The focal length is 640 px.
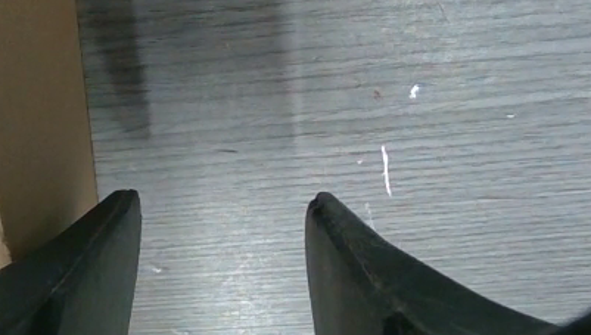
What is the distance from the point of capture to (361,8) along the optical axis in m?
0.14

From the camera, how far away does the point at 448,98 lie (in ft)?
0.53

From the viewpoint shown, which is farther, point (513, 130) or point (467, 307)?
point (513, 130)

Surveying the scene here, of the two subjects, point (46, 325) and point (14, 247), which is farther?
point (14, 247)

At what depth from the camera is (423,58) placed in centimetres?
15.3

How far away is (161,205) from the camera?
17.5 cm

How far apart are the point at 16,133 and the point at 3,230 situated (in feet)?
0.06

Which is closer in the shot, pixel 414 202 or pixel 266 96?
pixel 266 96

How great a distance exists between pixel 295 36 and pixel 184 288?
3.55 inches

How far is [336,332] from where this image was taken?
0.11 metres

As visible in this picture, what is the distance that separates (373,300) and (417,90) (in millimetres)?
84

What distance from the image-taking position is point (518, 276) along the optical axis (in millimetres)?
202

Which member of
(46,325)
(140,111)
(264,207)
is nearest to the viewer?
(46,325)

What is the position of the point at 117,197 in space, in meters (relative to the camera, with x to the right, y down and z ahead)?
(-0.039, 0.006, 0.136)

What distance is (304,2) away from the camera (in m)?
0.14

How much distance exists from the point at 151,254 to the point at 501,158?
0.332ft

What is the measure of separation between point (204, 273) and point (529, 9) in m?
0.11

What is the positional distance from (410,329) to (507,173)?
0.12m

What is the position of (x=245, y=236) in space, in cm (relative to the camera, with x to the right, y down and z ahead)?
(-1.5, 2.0, 18.5)

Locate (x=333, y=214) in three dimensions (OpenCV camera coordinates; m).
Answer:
(0.007, 0.009, 0.127)

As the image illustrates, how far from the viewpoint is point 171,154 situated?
0.16 meters

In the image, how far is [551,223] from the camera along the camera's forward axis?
0.623 ft

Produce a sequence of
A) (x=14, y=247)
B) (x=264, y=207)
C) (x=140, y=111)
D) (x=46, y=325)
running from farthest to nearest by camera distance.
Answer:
1. (x=264, y=207)
2. (x=140, y=111)
3. (x=14, y=247)
4. (x=46, y=325)
